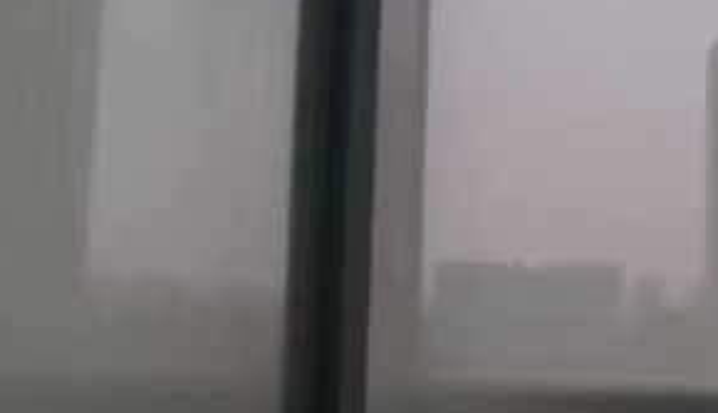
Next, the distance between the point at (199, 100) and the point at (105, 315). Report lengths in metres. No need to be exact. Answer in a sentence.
In the real scene, the point at (199, 100) and the point at (105, 315) are separated by 0.29m, point to point.
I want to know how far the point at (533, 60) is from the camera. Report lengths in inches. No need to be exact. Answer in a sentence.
The depth of the point at (533, 60) is 39in.
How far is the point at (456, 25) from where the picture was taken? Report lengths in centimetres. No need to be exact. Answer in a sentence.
From the viewpoint of this photo, the point at (456, 25) is 102cm away.
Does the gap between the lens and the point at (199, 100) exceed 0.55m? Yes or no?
Yes
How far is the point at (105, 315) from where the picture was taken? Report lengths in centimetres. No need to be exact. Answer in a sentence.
The distance from the camera to the point at (105, 315) is 105cm.
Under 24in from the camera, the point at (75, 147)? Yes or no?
No
